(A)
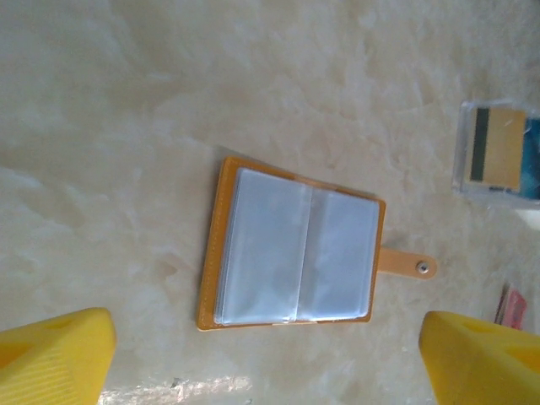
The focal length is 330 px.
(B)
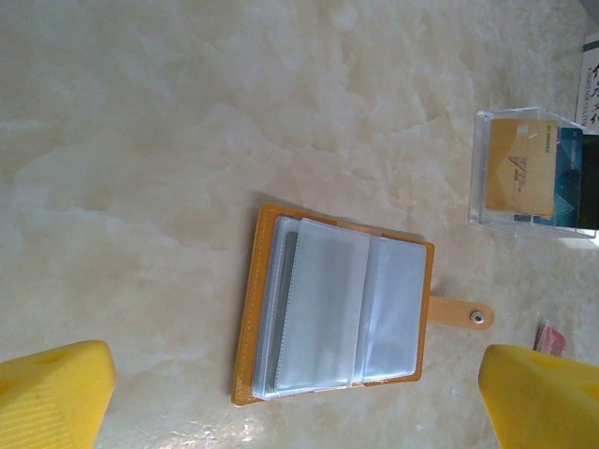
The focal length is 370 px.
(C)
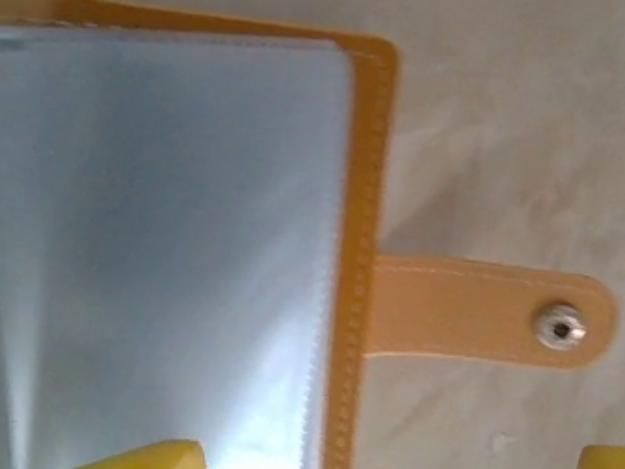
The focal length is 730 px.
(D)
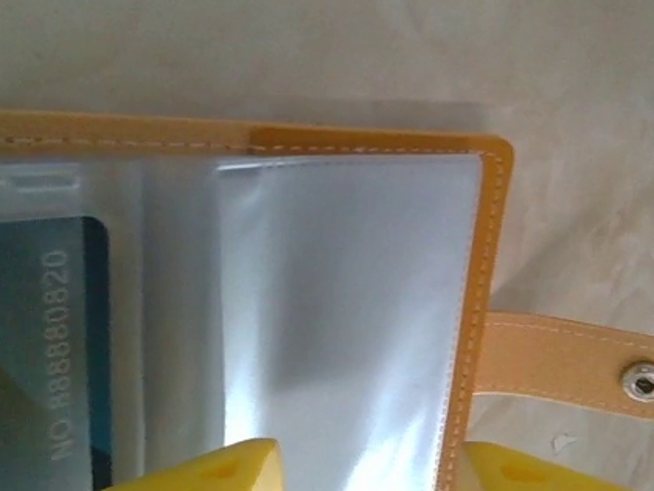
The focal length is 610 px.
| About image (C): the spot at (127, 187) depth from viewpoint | 9.3cm. |
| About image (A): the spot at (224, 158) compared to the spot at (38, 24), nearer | The spot at (38, 24). |
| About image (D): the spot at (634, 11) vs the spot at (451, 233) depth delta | 3.7cm. |
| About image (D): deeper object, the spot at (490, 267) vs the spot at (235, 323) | The spot at (490, 267). |
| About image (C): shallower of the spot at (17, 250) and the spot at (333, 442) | The spot at (17, 250). |
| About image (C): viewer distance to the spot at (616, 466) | 8.0cm. |
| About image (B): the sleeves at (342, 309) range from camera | 22.3cm. |
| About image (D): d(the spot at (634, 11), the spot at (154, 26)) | 12.7cm. |
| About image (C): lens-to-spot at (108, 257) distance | 9.3cm. |
